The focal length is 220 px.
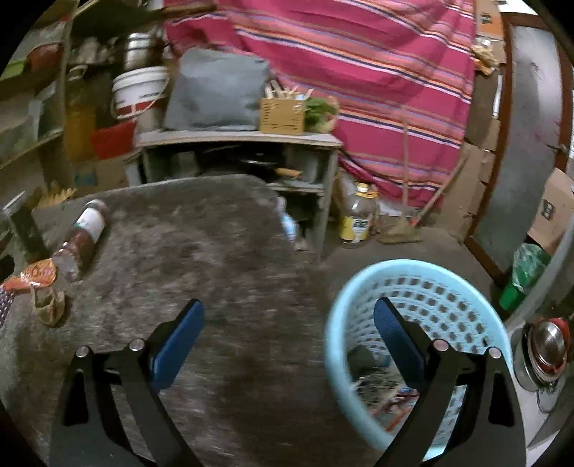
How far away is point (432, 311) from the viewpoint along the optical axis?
0.273 m

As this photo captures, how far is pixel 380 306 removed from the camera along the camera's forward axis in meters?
0.103

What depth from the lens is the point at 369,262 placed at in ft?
3.417

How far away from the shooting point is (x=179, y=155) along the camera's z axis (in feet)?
2.606

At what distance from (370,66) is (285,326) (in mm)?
1233

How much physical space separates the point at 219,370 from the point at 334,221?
3.744 ft

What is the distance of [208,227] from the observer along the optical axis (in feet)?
1.017

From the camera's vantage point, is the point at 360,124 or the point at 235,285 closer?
the point at 235,285

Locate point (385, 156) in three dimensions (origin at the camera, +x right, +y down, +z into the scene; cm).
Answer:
(56.8, -45.9, 114.0)

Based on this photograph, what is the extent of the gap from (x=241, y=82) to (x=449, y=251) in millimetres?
1487

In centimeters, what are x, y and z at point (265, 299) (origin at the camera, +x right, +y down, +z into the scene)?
(-2.2, 6.2, 21.2)

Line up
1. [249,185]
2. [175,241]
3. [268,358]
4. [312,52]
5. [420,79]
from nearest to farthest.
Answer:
[268,358] → [175,241] → [249,185] → [312,52] → [420,79]

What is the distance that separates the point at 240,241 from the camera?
28.6 cm

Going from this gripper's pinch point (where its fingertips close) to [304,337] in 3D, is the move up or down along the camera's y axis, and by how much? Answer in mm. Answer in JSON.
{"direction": "down", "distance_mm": 52}

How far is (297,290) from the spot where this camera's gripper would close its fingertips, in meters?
0.098

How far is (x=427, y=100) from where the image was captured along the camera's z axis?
93.6 cm

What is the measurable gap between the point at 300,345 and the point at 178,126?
1002 millimetres

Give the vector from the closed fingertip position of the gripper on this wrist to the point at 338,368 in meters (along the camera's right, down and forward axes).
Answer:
(0.038, 0.066, 0.016)

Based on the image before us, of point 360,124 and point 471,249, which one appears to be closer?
point 360,124

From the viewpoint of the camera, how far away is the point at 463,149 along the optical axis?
1.070 m

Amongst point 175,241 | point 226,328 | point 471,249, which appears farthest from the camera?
point 471,249

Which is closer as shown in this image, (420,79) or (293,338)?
(293,338)

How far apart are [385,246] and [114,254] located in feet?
3.953

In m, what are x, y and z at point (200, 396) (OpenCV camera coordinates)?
(-0.067, 0.123, 0.127)

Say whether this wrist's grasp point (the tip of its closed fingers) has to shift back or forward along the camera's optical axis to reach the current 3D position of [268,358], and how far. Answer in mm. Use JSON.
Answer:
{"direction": "forward", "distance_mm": 29}

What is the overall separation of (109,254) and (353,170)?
1.205 meters

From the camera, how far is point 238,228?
12.19 inches
